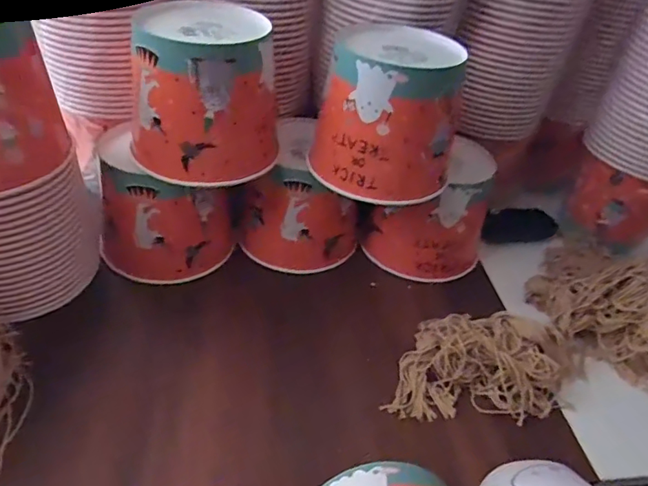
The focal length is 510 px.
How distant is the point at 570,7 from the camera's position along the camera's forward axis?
58.2cm

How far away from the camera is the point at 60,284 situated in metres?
0.540

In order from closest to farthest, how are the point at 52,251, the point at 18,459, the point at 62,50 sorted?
the point at 18,459 < the point at 52,251 < the point at 62,50

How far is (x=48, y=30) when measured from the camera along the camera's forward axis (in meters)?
0.564

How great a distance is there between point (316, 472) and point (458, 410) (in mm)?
155

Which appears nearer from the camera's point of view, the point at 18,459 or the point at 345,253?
the point at 18,459

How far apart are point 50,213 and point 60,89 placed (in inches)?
7.52

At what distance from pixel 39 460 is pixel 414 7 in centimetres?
56.3

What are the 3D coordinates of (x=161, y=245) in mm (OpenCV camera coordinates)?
(-181, 3, 574)

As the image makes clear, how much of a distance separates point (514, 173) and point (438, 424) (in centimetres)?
45.9

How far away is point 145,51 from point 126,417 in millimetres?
338

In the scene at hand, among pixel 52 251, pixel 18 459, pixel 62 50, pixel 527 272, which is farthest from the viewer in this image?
pixel 527 272

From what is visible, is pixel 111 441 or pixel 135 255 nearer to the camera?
pixel 111 441

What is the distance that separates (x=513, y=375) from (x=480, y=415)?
51 mm

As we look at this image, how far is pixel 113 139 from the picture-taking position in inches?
21.36

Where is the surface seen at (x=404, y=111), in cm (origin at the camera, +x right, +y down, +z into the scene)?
(7.5, -12.2, 47.6)

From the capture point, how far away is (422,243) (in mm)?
633

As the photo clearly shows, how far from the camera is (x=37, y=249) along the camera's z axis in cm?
50.3

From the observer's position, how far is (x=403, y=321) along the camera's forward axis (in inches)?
23.94

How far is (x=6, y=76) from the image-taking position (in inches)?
16.59

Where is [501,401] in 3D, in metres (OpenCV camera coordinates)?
(0.179, 0.160, 0.518)

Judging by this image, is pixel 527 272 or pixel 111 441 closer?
pixel 111 441

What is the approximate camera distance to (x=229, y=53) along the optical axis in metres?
0.462
